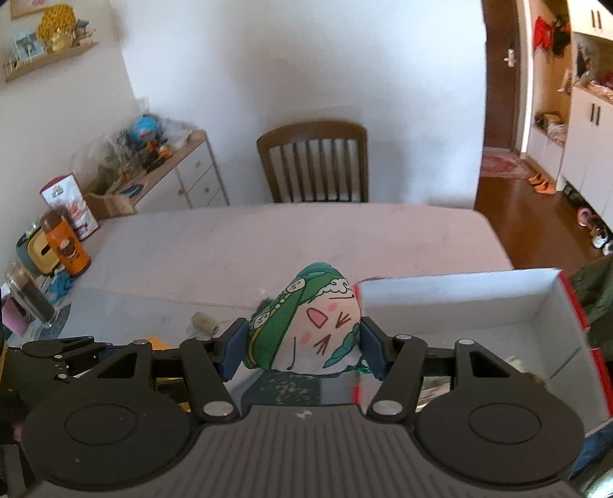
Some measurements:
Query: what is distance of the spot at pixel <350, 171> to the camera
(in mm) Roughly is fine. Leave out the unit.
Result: 1161
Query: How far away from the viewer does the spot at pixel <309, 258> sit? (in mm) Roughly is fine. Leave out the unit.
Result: 514
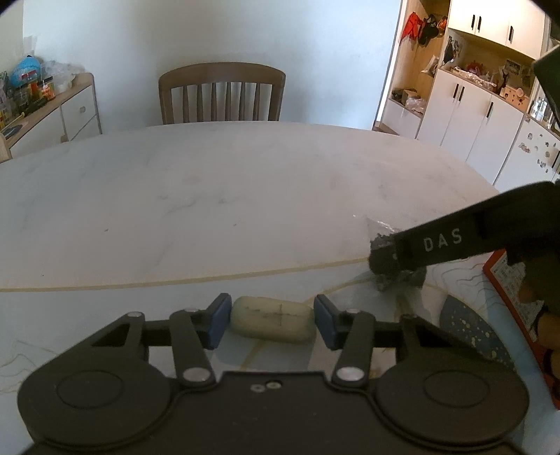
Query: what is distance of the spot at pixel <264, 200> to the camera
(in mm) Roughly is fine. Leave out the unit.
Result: 256
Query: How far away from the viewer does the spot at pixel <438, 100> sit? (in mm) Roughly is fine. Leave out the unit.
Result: 1797
